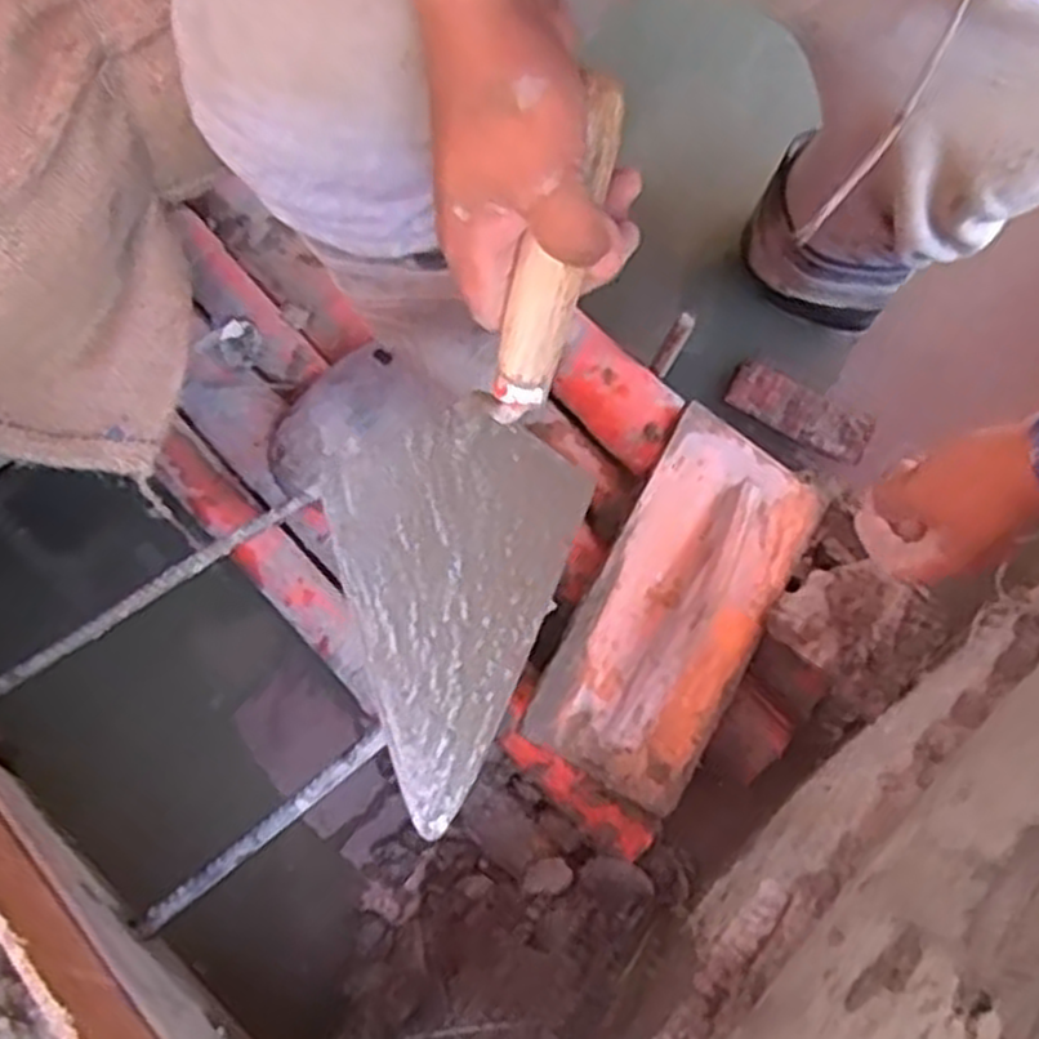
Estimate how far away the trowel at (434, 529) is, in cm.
52.2
